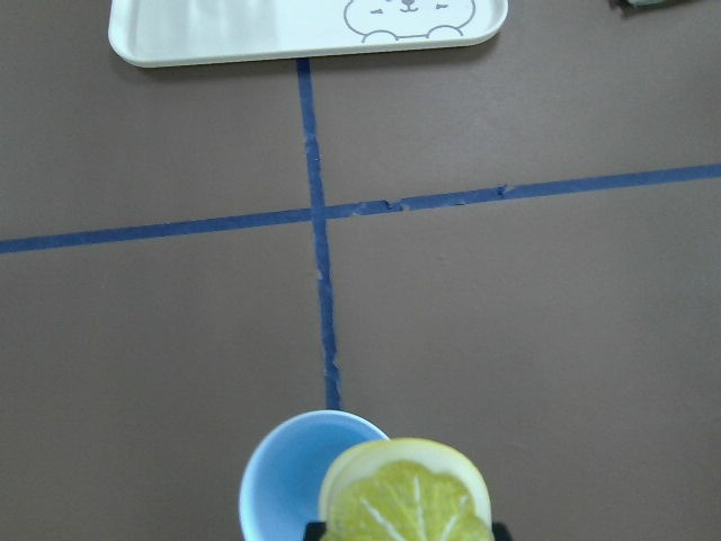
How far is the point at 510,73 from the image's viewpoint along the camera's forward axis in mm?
393

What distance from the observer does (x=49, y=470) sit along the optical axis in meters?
0.318

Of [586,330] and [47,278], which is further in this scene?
[47,278]

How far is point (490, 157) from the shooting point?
1.221ft

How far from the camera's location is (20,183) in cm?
37.8

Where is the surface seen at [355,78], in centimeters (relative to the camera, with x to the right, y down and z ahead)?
(-0.5, -14.5, 39.6)

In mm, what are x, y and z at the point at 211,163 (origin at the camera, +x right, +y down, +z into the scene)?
(-109, -76, 378)

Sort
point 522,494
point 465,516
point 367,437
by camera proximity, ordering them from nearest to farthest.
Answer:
1. point 465,516
2. point 367,437
3. point 522,494

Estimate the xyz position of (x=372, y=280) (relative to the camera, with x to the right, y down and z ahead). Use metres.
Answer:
(0.007, 0.008, 0.348)

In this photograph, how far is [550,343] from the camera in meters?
0.332

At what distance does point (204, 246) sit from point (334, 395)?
0.444ft

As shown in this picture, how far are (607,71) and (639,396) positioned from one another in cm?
23.7

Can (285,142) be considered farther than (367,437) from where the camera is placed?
Yes

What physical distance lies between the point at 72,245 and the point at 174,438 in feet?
0.506

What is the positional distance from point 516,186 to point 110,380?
30.0 centimetres

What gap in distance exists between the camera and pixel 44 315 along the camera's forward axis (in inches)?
13.69

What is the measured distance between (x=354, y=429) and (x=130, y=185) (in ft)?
0.790

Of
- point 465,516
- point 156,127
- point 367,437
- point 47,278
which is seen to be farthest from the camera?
point 156,127

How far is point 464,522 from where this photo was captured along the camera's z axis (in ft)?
0.488

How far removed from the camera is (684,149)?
36.9cm

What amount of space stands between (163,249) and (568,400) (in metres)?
0.282

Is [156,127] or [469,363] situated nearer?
[469,363]

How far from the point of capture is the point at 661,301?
33.7 centimetres
